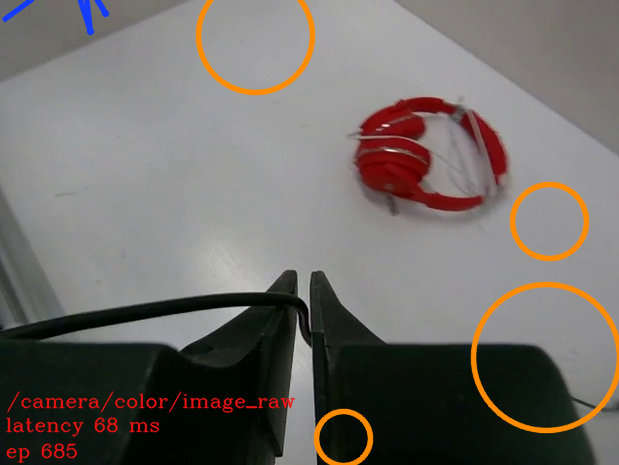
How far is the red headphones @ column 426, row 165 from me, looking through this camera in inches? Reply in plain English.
Maybe 17.6 in.
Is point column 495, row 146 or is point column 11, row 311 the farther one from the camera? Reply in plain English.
point column 495, row 146
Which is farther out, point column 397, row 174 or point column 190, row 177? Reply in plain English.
My answer is point column 190, row 177.
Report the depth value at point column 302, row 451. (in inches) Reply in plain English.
The camera is 3.0 in from point column 302, row 451.
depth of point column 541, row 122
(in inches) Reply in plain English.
Close to 22.0 in.
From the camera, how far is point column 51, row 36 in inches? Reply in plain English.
Its depth is about 23.1 in.
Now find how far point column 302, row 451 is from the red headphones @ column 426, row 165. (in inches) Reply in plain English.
approx 16.2 in
